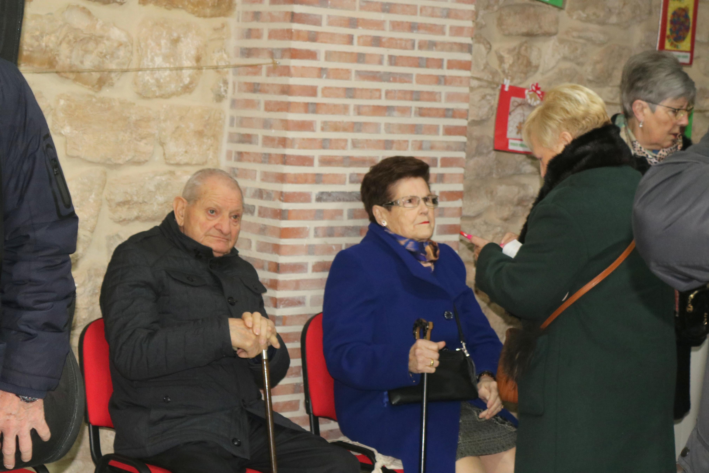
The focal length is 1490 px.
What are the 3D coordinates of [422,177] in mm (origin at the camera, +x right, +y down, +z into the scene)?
(277, -238, 6077)

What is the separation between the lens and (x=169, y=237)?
533cm

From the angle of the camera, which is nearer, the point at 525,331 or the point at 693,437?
the point at 693,437

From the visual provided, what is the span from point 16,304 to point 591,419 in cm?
208

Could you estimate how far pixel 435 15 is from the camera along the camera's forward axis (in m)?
6.59

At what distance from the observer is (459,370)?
561 centimetres

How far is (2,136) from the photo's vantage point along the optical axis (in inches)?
121

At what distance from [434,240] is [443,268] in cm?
49

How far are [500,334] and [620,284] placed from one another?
340 centimetres

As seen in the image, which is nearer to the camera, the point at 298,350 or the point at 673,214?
the point at 673,214

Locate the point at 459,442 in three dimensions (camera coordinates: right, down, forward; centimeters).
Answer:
(39, 77, 556)

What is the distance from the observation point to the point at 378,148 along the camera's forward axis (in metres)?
6.45

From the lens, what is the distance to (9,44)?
321 cm

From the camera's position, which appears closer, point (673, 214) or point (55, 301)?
point (673, 214)

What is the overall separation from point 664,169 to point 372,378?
2.87 metres

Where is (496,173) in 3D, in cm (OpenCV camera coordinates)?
(75, -33, 786)

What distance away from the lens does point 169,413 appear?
4.81 meters

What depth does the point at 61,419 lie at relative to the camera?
11.4 feet

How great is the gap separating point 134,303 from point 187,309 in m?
0.29

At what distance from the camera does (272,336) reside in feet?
16.5

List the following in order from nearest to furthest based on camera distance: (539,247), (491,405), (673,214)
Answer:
(673,214)
(539,247)
(491,405)

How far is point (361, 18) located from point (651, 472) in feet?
7.95

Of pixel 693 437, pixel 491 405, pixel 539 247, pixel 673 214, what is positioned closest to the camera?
pixel 673 214
